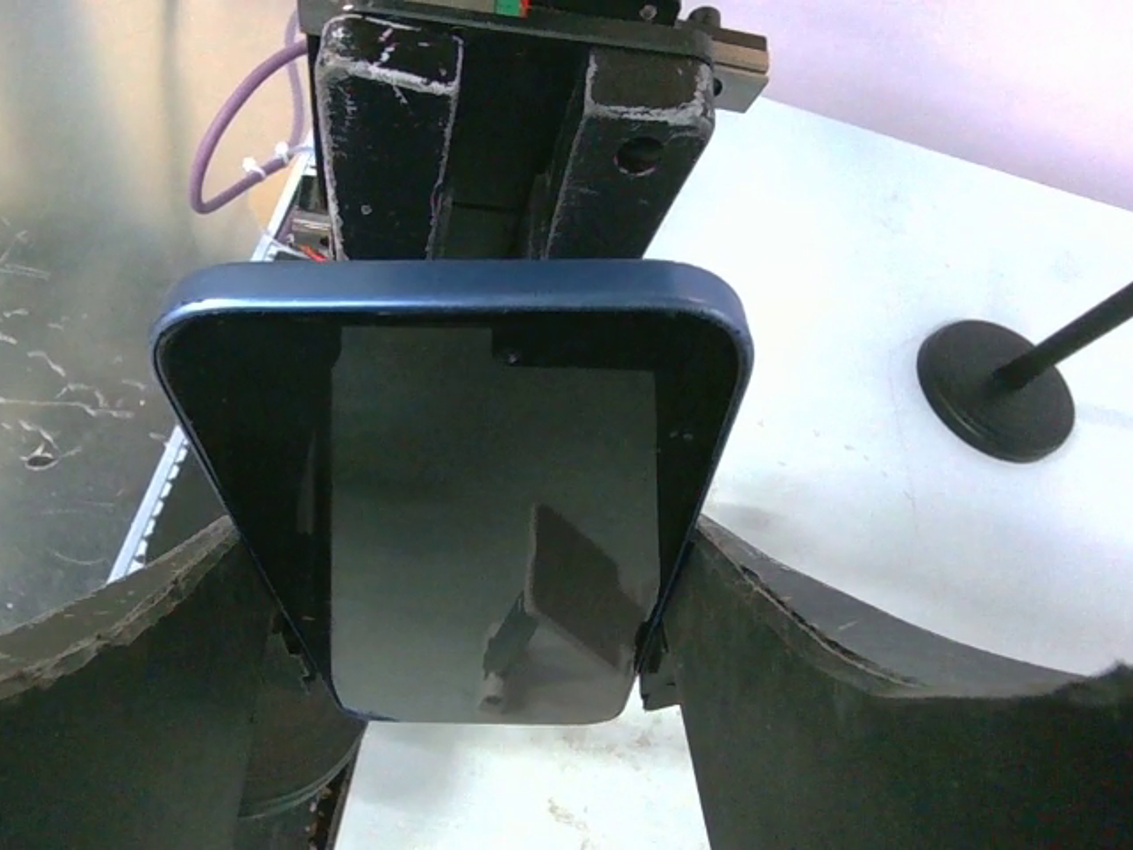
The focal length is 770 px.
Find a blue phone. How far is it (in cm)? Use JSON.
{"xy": [455, 417], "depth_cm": 9.5}
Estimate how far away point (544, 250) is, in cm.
13.9
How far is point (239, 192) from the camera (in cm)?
50.4
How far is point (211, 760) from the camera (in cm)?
10.8
